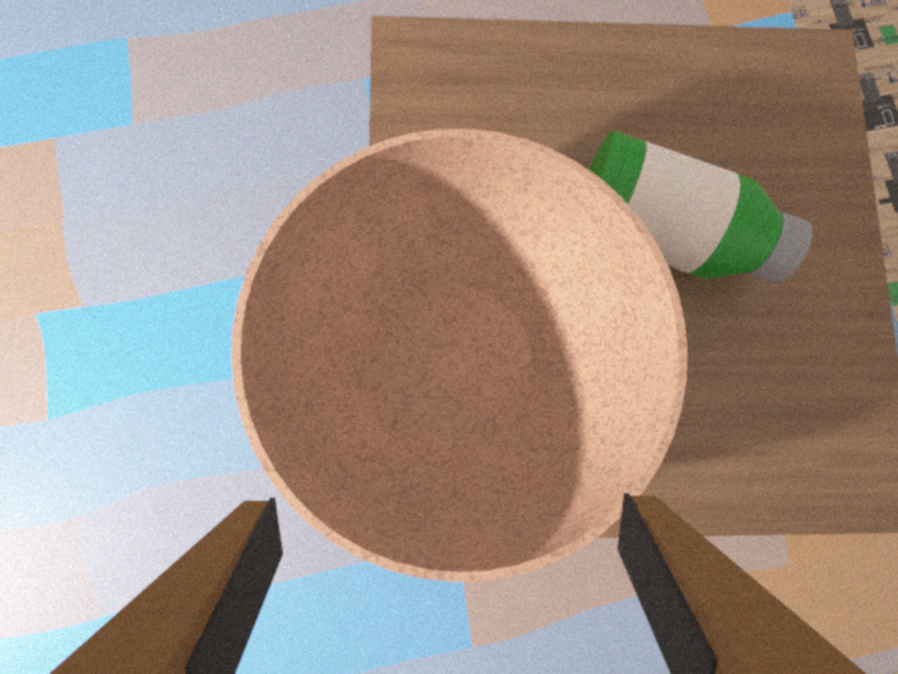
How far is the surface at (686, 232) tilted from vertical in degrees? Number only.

45

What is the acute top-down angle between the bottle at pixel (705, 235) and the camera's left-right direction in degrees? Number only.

20

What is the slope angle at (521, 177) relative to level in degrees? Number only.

83

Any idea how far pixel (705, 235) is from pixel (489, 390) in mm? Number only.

114

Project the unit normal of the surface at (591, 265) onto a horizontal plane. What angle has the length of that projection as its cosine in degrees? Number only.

21

